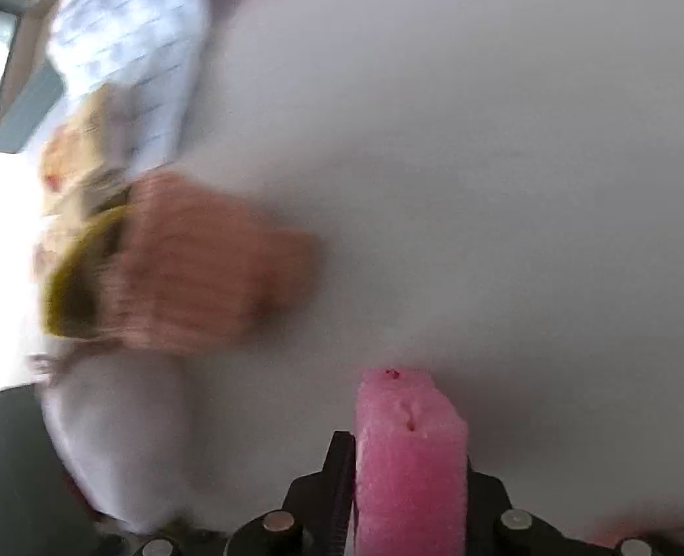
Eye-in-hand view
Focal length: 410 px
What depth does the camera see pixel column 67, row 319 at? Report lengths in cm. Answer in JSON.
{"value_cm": 11.1}
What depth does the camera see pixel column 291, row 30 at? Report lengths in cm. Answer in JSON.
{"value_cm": 16.2}
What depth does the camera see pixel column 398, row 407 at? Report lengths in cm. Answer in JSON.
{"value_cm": 8.2}
